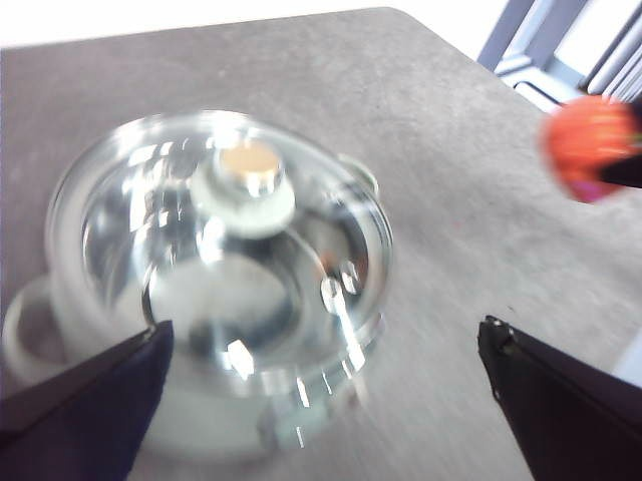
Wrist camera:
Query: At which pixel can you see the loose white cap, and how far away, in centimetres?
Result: I don't see a loose white cap.
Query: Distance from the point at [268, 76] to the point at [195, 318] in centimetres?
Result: My estimate is 47.4 centimeters.
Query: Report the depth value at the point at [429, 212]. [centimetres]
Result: 62.1 centimeters or so.
